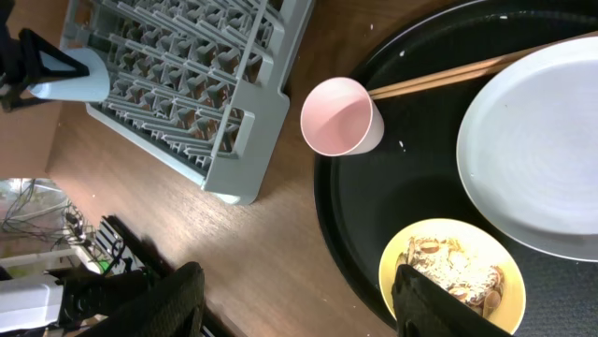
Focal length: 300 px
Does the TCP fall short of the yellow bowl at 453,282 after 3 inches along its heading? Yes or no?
Yes
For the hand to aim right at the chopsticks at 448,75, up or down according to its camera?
Up
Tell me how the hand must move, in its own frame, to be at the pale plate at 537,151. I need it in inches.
8.8 inches right, 1.2 inches down, 7.5 inches forward
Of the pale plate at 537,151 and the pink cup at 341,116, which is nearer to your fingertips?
The pink cup
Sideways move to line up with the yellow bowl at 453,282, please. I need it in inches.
6.1 inches right
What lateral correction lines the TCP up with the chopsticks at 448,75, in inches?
6.3 inches right
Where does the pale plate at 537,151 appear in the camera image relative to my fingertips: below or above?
Above
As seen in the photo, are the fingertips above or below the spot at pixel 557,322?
Above
